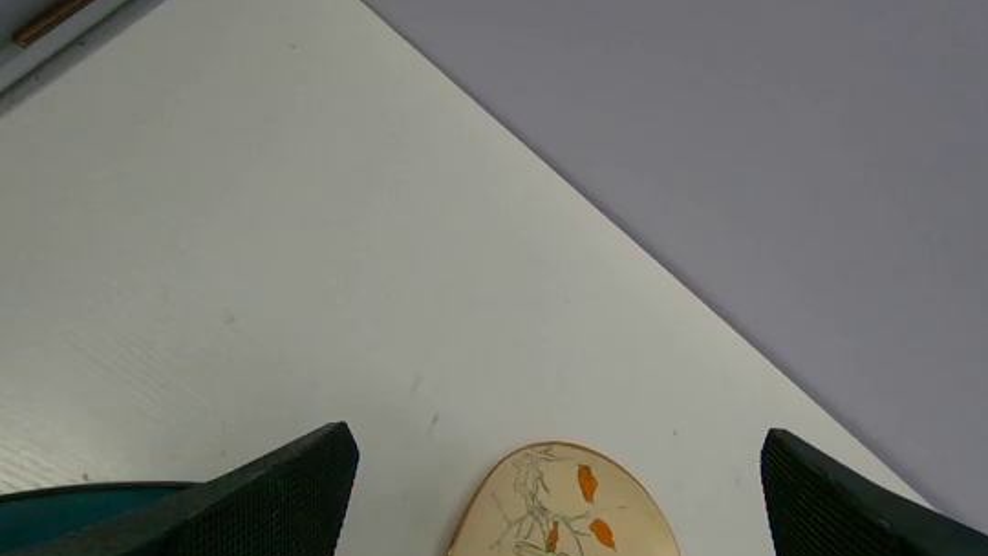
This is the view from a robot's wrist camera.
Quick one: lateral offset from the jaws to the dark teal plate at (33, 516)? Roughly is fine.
It's 10 in to the left.

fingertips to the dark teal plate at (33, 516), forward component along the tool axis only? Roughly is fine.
Approx. 3 in.

